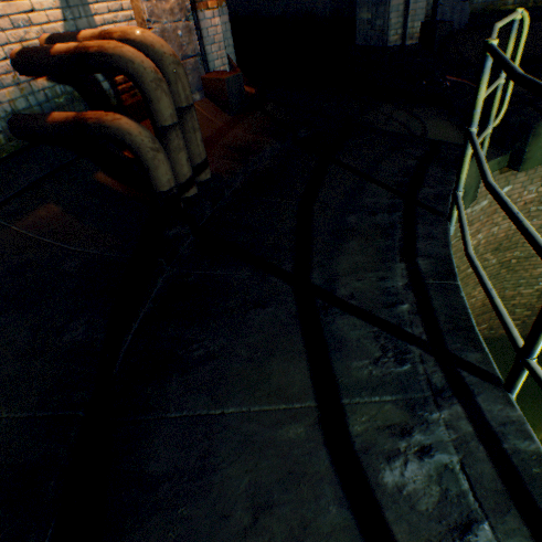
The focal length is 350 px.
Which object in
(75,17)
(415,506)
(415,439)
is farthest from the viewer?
(75,17)

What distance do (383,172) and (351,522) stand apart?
289cm

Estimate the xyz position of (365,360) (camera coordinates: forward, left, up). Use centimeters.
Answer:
(187, -50, -46)

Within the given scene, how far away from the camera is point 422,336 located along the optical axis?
193 cm

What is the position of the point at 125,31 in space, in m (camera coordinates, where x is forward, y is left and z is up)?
(2.73, 1.15, 1.91)

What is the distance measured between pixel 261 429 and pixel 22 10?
12.0 feet

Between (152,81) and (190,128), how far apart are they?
562 millimetres

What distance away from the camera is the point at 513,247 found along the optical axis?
236 inches

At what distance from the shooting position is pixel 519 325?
7.36m

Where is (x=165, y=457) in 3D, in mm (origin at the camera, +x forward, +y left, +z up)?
(1649, 462, -817)

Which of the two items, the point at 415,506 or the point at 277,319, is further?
the point at 277,319

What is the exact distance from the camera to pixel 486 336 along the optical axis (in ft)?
24.9

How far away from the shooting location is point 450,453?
58.8 inches

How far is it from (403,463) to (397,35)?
24.1ft

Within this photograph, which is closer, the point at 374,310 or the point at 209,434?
the point at 209,434

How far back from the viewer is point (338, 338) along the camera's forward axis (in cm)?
200

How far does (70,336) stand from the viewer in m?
2.11

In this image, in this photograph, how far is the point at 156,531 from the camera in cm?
145

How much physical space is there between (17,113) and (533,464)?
4.06 metres

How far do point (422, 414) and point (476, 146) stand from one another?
5.07ft

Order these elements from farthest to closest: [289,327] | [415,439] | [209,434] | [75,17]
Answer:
[75,17] > [289,327] > [209,434] > [415,439]

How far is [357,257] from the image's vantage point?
2.49 metres

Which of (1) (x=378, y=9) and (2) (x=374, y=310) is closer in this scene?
(2) (x=374, y=310)
